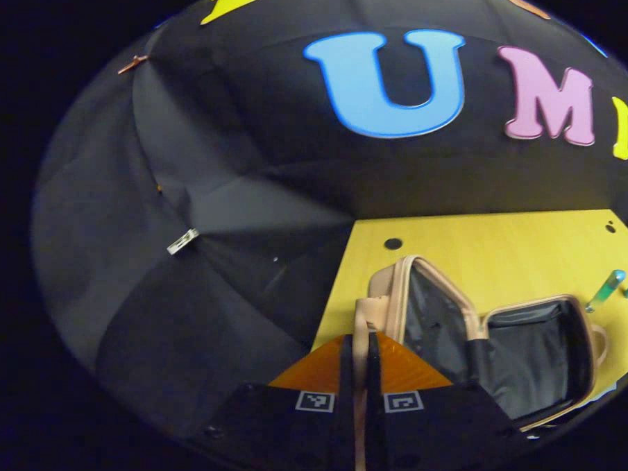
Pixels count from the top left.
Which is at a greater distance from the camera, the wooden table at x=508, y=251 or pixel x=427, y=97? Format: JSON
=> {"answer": "wooden table at x=508, y=251"}
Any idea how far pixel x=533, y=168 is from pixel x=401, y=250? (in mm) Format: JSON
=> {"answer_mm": 488}
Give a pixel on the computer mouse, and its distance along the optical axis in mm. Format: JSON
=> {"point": null, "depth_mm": null}
